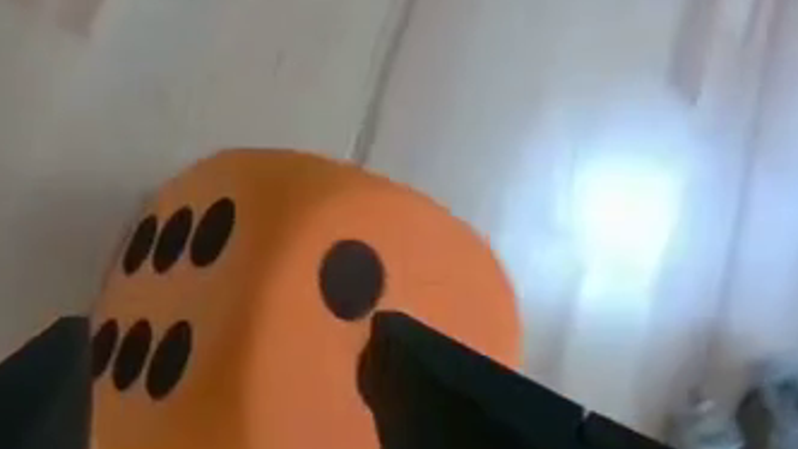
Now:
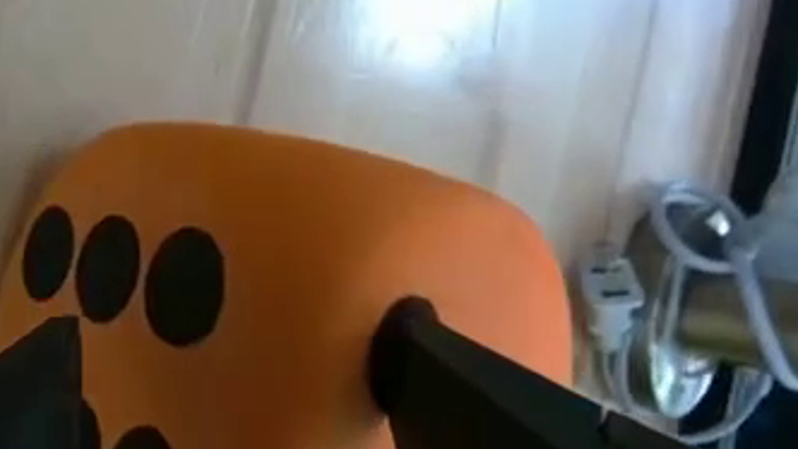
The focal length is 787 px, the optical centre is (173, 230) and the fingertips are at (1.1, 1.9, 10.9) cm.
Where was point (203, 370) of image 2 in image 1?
[214, 281]
